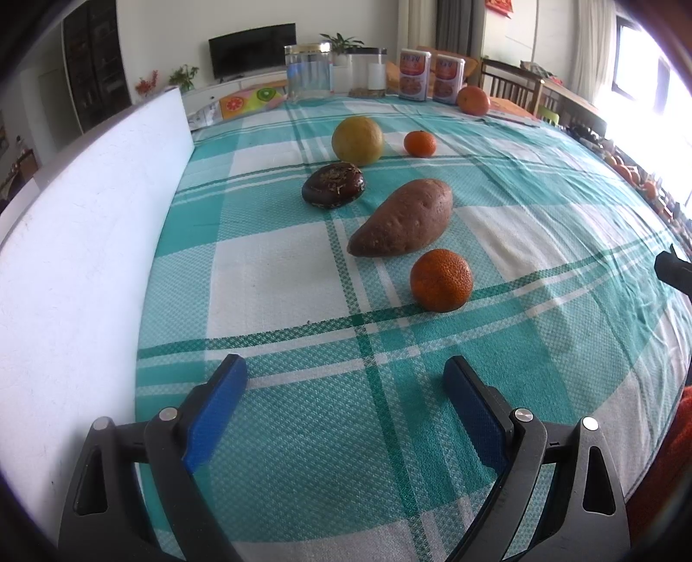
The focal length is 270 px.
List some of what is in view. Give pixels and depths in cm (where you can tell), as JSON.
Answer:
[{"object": "larger orange fruit", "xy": [474, 100], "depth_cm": 38.4}, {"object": "sweet potato", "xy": [402, 219], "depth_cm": 13.5}, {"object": "smaller mandarin", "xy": [420, 143], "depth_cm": 24.0}, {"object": "yellow-green round fruit", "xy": [357, 141], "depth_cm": 20.8}, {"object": "white board", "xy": [87, 242]}]

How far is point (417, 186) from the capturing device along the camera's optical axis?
14.5 cm

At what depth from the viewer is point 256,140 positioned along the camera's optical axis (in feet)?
0.964

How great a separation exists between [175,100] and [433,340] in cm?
35.9

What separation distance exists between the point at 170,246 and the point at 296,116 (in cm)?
31.3

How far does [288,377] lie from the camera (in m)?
0.114

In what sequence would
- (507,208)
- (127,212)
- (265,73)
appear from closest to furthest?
(127,212) → (507,208) → (265,73)

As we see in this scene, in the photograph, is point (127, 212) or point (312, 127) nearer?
point (127, 212)

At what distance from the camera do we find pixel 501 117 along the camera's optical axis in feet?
1.409

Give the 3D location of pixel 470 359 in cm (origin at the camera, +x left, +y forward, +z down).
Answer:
(-6.3, 11.6, 3.6)

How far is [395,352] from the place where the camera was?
0.398ft

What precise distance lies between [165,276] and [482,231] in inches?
8.88

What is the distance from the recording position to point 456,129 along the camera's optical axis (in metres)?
0.333

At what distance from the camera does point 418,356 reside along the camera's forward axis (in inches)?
4.70

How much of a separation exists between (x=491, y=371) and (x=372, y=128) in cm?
21.2

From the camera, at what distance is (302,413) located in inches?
4.06

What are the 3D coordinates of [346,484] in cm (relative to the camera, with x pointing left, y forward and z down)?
(-0.2, 8.4, 7.8)

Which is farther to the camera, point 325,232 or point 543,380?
point 325,232
